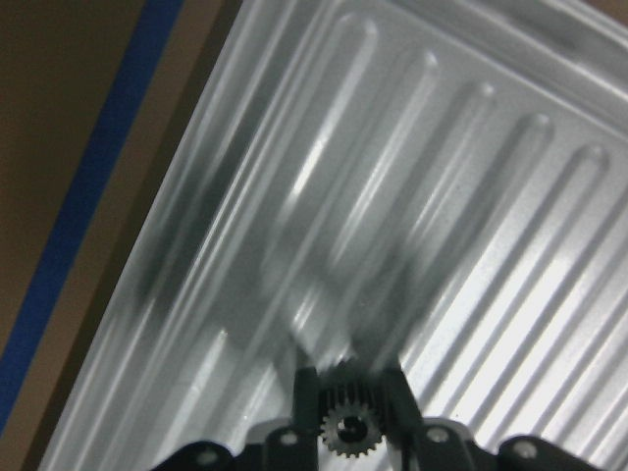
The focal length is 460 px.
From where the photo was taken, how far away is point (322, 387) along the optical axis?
15.5cm

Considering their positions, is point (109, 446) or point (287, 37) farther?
point (109, 446)

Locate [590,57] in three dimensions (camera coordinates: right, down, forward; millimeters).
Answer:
(79, -51, 130)

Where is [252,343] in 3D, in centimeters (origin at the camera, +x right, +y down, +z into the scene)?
(-2.1, 3.6, 15.2)

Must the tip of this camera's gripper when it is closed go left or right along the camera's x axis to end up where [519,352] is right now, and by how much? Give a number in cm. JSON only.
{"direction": "right", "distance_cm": 5.6}

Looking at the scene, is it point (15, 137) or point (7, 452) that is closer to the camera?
point (15, 137)

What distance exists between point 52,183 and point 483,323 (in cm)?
14.5

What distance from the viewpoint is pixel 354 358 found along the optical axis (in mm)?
153

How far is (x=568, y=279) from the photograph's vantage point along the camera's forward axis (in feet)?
0.481

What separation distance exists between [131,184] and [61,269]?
3.7cm

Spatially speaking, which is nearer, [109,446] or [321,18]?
[321,18]

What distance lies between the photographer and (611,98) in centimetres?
13.4

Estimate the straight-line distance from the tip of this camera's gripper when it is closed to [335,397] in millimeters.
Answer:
15

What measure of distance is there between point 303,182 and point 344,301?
41 millimetres

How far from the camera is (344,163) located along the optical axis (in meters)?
0.140

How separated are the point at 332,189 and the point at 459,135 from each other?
42 millimetres

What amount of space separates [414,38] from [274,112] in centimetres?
4.6

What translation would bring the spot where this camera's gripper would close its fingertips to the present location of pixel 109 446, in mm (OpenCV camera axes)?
(-85, 17, 0)

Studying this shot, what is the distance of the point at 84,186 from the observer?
0.467 feet

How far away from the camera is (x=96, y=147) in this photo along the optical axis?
0.140m

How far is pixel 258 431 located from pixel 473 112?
0.126 metres

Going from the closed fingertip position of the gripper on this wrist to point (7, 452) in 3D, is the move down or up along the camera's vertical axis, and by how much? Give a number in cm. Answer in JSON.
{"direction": "down", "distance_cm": 2.0}

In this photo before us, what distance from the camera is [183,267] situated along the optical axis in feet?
0.481

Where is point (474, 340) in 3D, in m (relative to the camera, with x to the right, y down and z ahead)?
(0.052, 0.035, 0.151)

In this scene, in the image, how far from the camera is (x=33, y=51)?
13.4 cm
